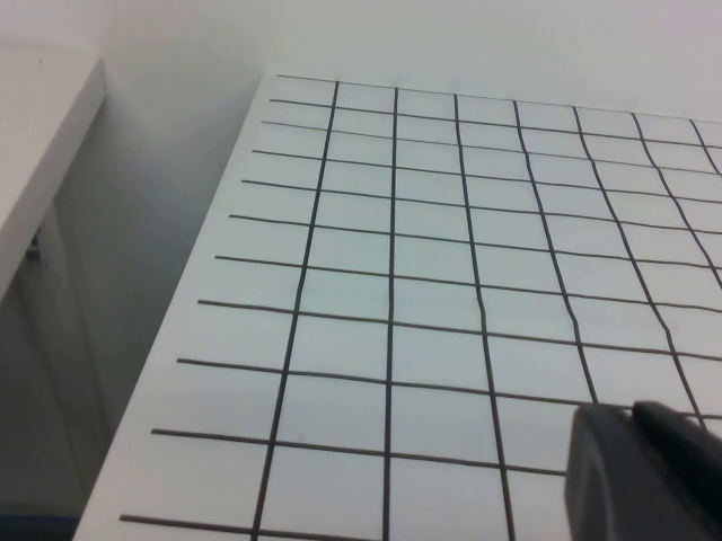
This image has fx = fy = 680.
Please verify whether the lens is less than 90 cm from the white shelf at pixel column 34, row 134. Format: JSON

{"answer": true}

Need depth of the surface at column 18, row 147 from the camera. In centimetres, please. Format: JSON

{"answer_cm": 36.4}

If I'm looking through this camera, how far away is the surface at column 451, row 180 in centimetres? Format: JSON

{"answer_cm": 38.7}

Is the distance from the camera to the surface at column 607, row 309 greater than the distance to the surface at column 222, row 477? Format: JSON

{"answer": true}

Is the surface at column 554, row 487 less than 50 cm out from the lens? Format: JSON

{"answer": true}

Tell me the distance between the camera and the surface at column 337, row 425. In centimetres, please. Format: JSON

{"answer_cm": 25.4}

What's the 3D distance the white shelf at pixel column 34, row 134 to the surface at column 222, row 477 in centimetres? Format: JSON

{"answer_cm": 24.1}

